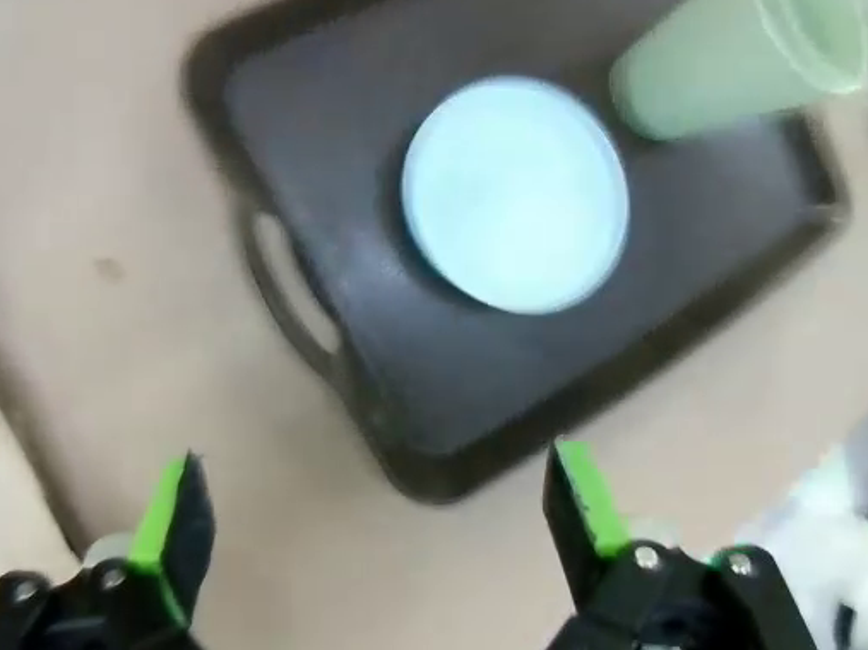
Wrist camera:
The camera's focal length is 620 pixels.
If the pale green cup stays put, which way does the light blue bowl @ (x=514, y=183) go to reach it, right or left?
A. left
B. right
B
In the wrist camera image, does the pale green cup need to be moved right or left to be at the dark tray @ (x=314, y=89)?
A. left
B. right
A
Does the light blue bowl @ (x=514, y=183) measure more than 80 millimetres in width?
A. No
B. Yes
B
Is the dark tray @ (x=314, y=89) a place that the pale green cup reaches by moving closer to the camera or farther from the camera?
A. closer
B. farther
B
Moving the light blue bowl @ (x=514, y=183) toward the pale green cup: up or down, as seen in the picture?
A. up
B. down
A
